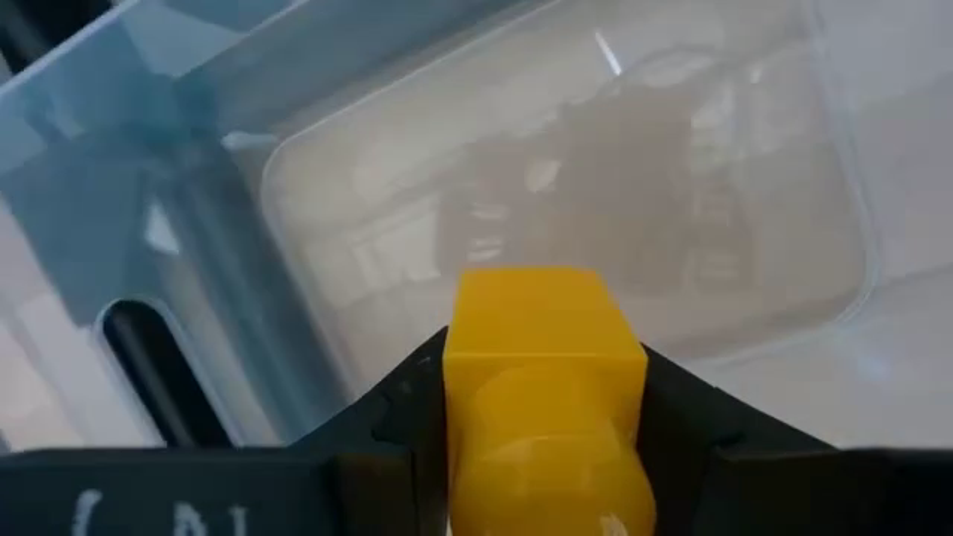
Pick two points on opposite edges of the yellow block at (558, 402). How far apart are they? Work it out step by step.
True size: about 3.1 cm
Edge pixels: (447, 408), (640, 399)
Size in pixels = sqrt((640 - 447)^2 + (408 - 399)^2) = 193 px
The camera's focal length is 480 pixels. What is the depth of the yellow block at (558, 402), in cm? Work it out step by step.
Depth = focal length * true size / size in pixels = 480 * 3.1 / 193 = 7.7 cm
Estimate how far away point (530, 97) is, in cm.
14.3
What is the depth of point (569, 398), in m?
0.068
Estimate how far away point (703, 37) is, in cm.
13.0
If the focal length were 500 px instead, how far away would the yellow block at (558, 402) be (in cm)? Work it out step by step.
Depth = focal length * true size / size in pixels = 500 * 3.1 / 193 = 8.0 cm
